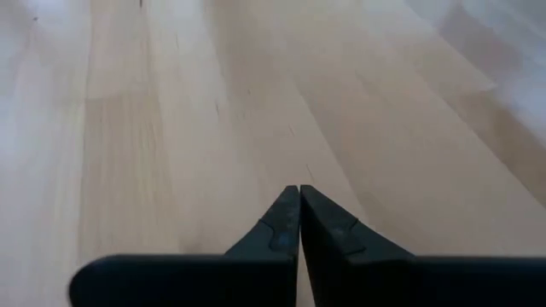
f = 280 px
* **distance camera to point (202, 225):** 6 in
* **depth at point (63, 165):** 6 in
* **closer to viewer point (478, 75) vs point (213, 201):** Point (213, 201)
* **Euclidean point (478, 75)–point (213, 201):** 8 in
* **camera-nearest of point (303, 141) and point (105, 14):** Point (303, 141)
